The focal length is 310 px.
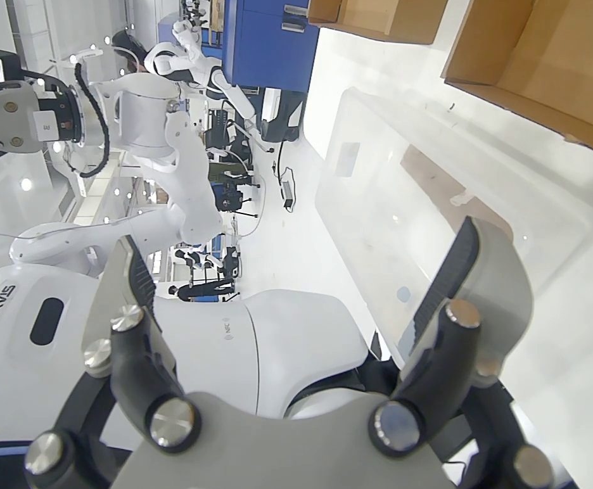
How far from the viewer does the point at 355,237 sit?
451 millimetres

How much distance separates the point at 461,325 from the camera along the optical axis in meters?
0.07

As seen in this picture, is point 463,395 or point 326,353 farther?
point 326,353

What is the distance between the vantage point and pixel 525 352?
0.30 meters

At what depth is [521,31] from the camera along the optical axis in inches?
10.20

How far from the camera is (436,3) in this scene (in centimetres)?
33.5

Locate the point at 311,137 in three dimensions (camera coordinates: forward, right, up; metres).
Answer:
(0.702, 0.043, 0.254)

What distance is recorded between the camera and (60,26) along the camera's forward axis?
407.6 centimetres

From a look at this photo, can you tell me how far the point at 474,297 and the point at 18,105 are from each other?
1.366 feet

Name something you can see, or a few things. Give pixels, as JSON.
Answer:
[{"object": "clear plastic tray", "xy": [373, 195]}]

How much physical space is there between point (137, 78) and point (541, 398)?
0.56 m

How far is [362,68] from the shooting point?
505 mm

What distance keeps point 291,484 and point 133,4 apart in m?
7.83

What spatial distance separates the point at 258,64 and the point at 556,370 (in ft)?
4.72

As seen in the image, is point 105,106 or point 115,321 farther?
point 105,106

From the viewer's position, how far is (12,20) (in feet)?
10.47

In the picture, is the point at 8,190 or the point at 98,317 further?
the point at 8,190

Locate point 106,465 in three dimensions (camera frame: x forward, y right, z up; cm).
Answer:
(6.8, -4.3, -5.1)
